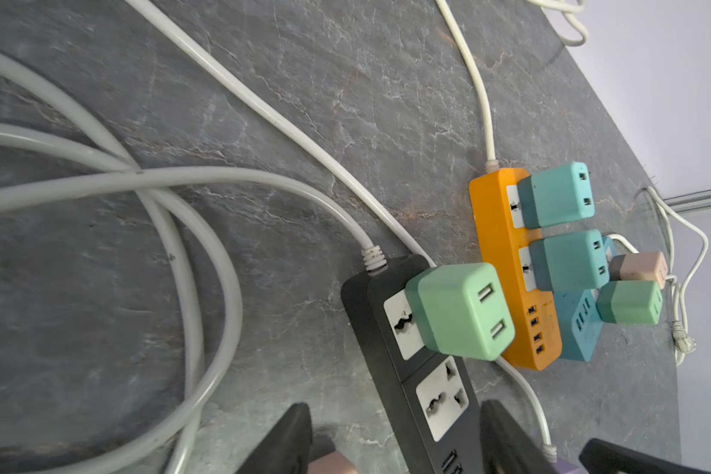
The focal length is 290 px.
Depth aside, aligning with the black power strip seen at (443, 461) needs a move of 3.2 cm to the right and 8.9 cm down.
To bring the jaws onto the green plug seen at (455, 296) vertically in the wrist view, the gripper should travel 1.0 cm up.
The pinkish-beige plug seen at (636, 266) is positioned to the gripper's right.
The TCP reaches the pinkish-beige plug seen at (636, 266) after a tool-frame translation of 27.5 cm to the right, 6.7 cm down and 21.5 cm forward.
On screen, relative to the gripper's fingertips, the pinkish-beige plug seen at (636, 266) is higher.
